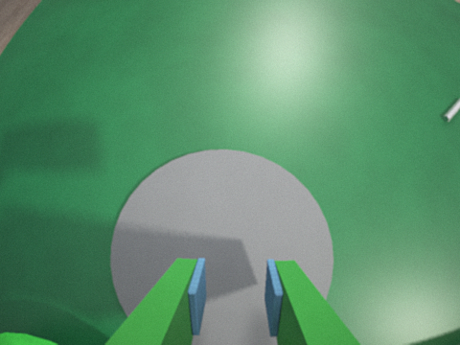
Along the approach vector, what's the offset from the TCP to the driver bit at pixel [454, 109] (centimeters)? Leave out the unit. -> 5.4
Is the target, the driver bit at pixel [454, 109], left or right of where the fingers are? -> right
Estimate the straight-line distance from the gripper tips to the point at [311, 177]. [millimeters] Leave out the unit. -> 61
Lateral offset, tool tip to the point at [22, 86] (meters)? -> left by 0.179
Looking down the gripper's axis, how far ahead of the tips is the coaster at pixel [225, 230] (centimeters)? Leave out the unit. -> 2.4
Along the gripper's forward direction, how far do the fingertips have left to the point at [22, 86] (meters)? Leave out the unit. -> 0.081
